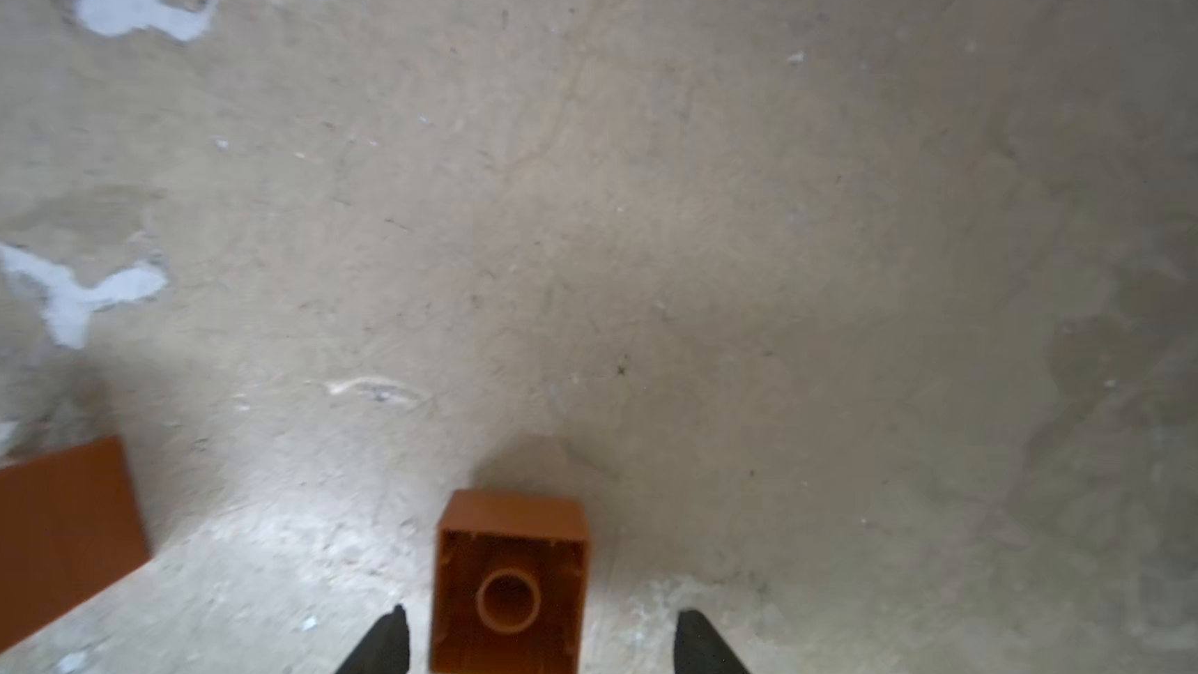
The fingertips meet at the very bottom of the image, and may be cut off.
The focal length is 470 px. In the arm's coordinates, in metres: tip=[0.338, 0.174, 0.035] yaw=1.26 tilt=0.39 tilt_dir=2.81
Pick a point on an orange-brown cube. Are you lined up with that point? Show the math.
Orange-brown cube: pixel (514, 541)
Spot straight below the gripper: (539, 617)
Offset right in the image: about -0.006 m
Offset up in the image: about 0.015 m
Image right, in the arm's axes = (cos(yaw), sin(yaw)) = (cos(1.26), sin(1.26)) = (0.306, 0.952)
Image up, in the arm's axes = (-sin(yaw), cos(yaw)) = (-0.952, 0.306)
Move = offset right * image right + offset up * image up = -0.006 * (0.306, 0.952) + 0.015 * (-0.952, 0.306) = (-0.016, -0.001) m
Goal = tip + move = (0.338, 0.174) + (-0.016, -0.001) = (0.322, 0.173) m
Distance to move = sqrt((-0.016)^2 + (-0.001)^2) = 0.016 m
Lined up (within 0.02 m)? 0.016 < 0.02, so yes
